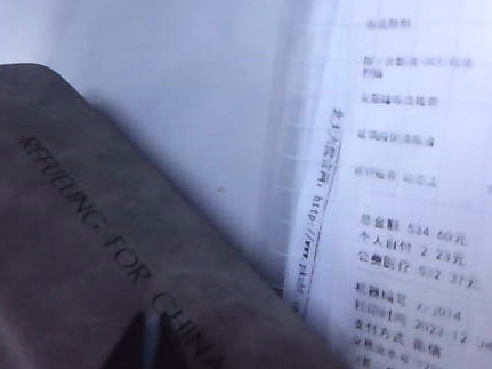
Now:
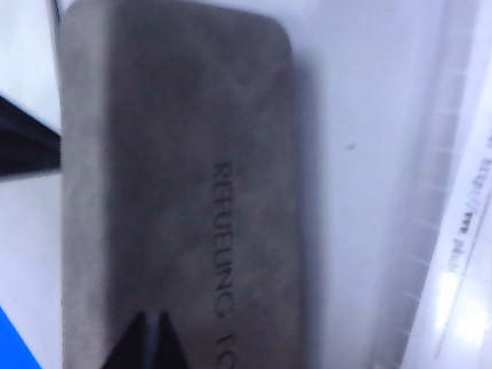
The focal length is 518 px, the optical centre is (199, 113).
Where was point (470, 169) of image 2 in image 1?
[306, 204]
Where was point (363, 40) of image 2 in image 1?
[224, 97]
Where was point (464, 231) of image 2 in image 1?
[305, 257]
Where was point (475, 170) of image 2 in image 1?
[310, 205]
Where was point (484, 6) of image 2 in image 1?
[310, 71]
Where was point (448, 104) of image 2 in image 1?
[289, 151]
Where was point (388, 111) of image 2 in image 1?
[246, 157]
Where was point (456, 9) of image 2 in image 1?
[291, 73]
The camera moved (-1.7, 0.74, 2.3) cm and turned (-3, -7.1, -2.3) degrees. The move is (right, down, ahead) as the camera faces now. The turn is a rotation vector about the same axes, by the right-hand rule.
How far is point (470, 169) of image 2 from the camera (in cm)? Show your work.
Same point in image 1: (306, 204)
Lens distortion: small
With the camera's turn undone = (306, 204) rotated by (3, 7.1, 2.3) degrees = (371, 184)
Shift in x = 371 - 470 = -99 px
Pixels from centre = 371 - 199 = 172 px
Depth = (focal length · move right - pixels from centre · move ahead) / shift = (518 · (-1.7) - 172 · 2.3) / (-99) = (-880.6 - 395.6) / (-99) = -1276.2 / (-99) = 12.9 cm
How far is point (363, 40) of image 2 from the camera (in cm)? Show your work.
Same point in image 1: (224, 97)
Lens distortion: small
With the camera's turn undone = (224, 97) rotated by (3, 7.1, 2.3) degrees = (290, 72)
Shift in x = 290 - 363 = -73 px
Pixels from centre = 290 - 199 = 91 px
Depth = (focal length · move right - pixels from centre · move ahead) / shift = (518 · (-1.7) - 91 · 2.3) / (-73) = (-880.6 - 209.3) / (-73) = -1089.9 / (-73) = 14.9 cm
